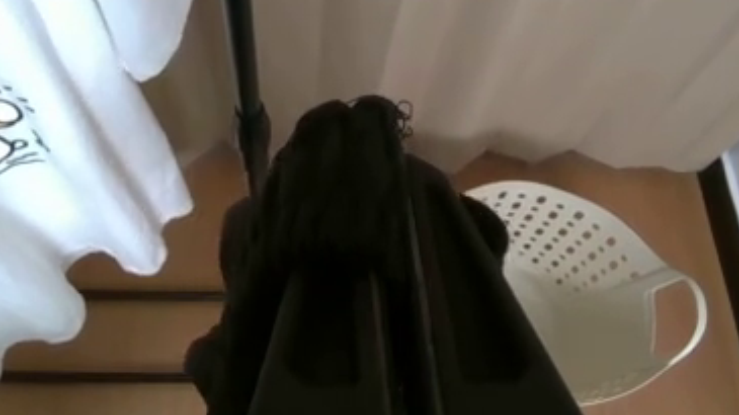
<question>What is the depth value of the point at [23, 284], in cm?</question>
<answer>82.0</answer>
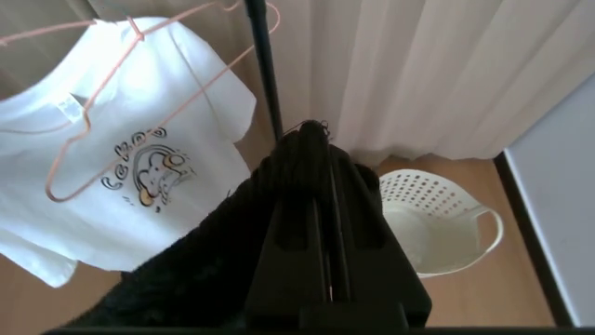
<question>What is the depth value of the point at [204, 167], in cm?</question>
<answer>76.0</answer>
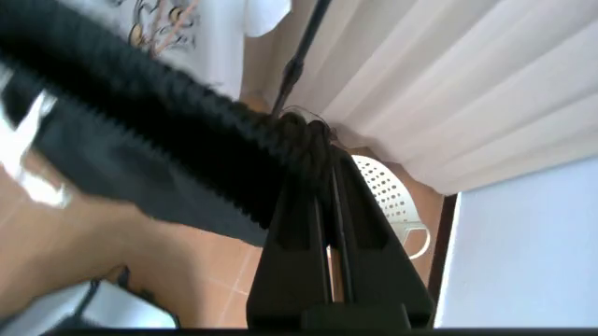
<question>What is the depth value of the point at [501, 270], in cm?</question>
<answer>111.9</answer>
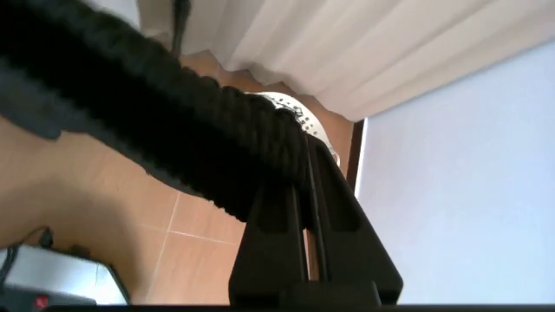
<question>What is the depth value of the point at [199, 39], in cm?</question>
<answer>123.9</answer>
